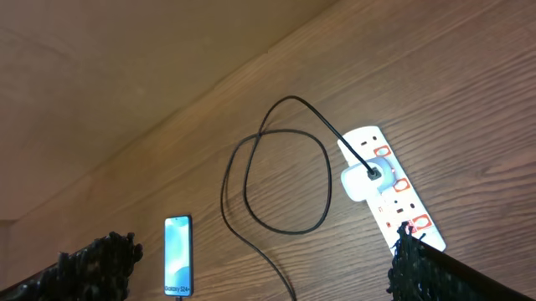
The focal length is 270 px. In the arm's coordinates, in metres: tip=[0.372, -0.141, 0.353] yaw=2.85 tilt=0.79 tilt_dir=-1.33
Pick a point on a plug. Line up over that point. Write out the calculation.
Plug: pixel (368, 177)
Where the gripper would land: (376, 222)
Gap right in the picture ≈ 0.001 m
Gap up in the picture ≈ 0.061 m
Picture right, in the arm's axes = (cos(yaw), sin(yaw)) = (cos(2.85), sin(2.85)) = (-0.958, 0.287)
Picture up, in the arm's axes = (-sin(yaw), cos(yaw)) = (-0.287, -0.958)
Move = gap right × picture right + gap up × picture up = 0.001 × (-0.958, 0.287) + 0.061 × (-0.287, -0.958) = (-0.018, -0.058) m
Target = tip + move = (0.372, -0.141) + (-0.018, -0.058) = (0.354, -0.199) m
Distance to move = √((-0.018)² + (-0.058)²) = 0.061 m
Lined up before moving (within 0.02 m)? 0.061 ≥ 0.02, so no
